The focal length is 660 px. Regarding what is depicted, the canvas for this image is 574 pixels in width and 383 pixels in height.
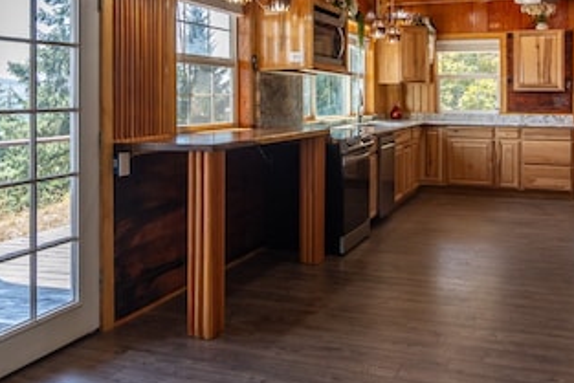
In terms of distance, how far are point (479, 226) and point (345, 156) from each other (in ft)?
6.29

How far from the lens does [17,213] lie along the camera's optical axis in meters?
2.90

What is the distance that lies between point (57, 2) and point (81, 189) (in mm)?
899

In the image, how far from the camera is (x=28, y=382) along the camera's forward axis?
2848 millimetres

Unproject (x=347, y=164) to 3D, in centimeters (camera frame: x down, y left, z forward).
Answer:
(-22, -46, 500)

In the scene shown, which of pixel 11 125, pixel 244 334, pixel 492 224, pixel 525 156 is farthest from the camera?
pixel 525 156

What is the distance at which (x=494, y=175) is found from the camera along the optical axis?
8162mm

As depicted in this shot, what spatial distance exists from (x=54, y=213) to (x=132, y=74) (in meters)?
0.85

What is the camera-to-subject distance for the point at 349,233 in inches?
204

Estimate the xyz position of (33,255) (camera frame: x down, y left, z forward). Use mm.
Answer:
(285, 1144, 3012)

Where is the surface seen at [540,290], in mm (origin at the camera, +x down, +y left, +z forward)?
(609, -1577, 4152)

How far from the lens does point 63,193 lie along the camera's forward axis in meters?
3.15

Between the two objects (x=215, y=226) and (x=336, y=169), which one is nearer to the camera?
(x=215, y=226)

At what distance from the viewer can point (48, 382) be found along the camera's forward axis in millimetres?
2854

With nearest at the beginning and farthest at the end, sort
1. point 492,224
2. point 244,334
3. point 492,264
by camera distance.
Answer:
point 244,334 < point 492,264 < point 492,224

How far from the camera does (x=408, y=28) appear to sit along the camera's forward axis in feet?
25.7

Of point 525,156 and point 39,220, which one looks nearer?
point 39,220

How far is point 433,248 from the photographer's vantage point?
5321 millimetres

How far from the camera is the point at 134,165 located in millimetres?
3558

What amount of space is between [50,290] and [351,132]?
2874 millimetres

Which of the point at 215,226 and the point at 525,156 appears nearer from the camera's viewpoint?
the point at 215,226

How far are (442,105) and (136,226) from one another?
234 inches

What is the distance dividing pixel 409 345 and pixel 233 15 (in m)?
2.64
